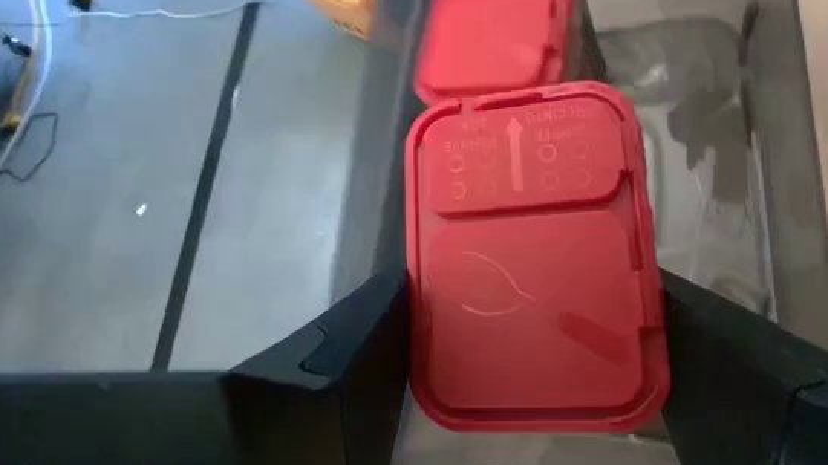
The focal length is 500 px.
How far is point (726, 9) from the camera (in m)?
0.211
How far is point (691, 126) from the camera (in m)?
0.204
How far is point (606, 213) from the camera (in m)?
0.088
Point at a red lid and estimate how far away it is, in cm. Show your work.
Location: (539, 340)
Opposite edges: (530, 91), (542, 430)
Span in pixels = √((542 - 530)² + (430 - 91)²) = 339 px
Real span ≈ 6.2 cm
Distance = focal length × real span / span in pixels = 500 × 6.2 / 339 = 9.1 cm
